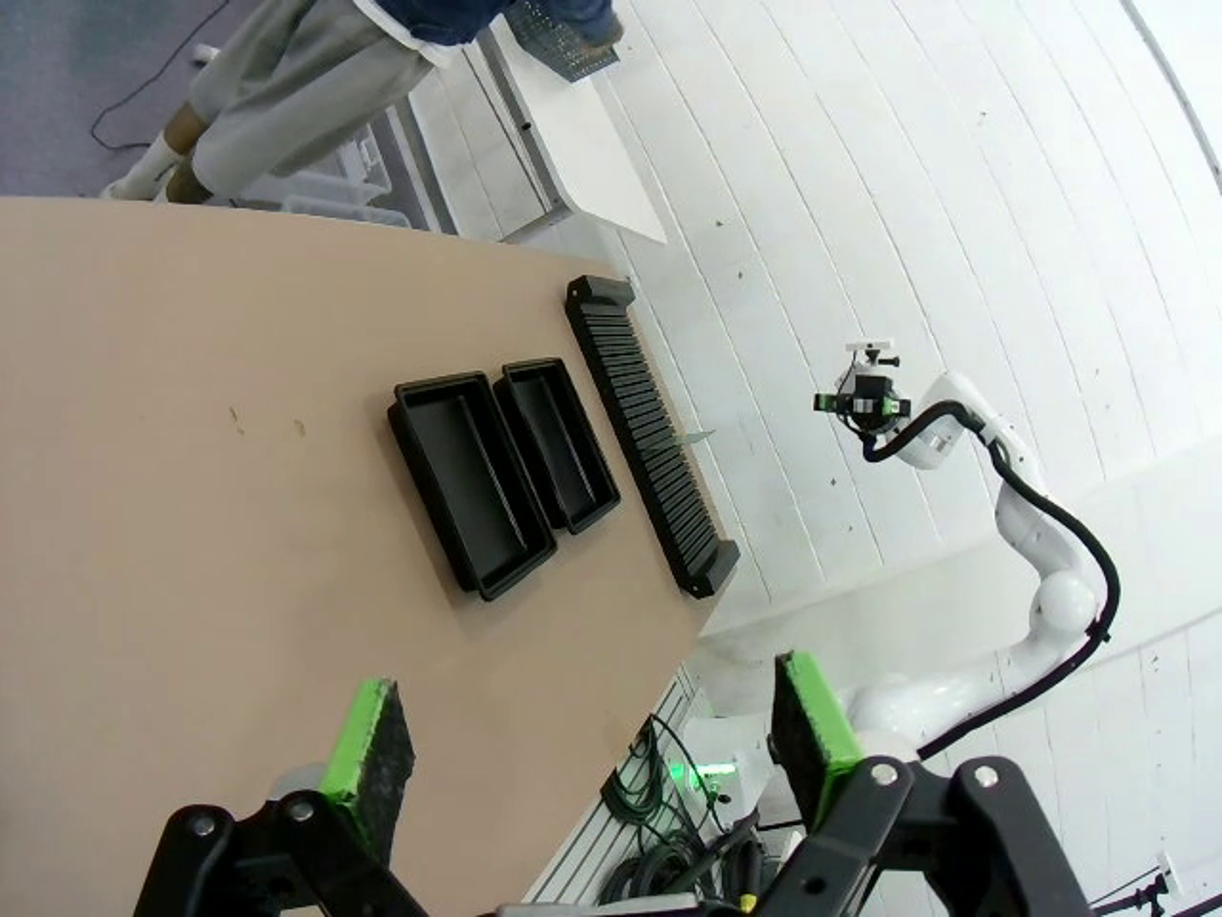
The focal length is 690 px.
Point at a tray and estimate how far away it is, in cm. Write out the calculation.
Pixel: (447, 425)
Edges: (430, 381), (514, 584)
Span in pixels = sqrt((514 - 430)**2 + (584 - 381)**2) = 220 px
Real span ~ 18.9 cm
Distance from the camera = focal length * real span / span in pixels = 690 * 18.9 / 220 = 59.3 cm
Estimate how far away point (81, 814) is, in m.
0.234
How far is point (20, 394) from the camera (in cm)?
27.7
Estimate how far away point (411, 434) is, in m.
0.541
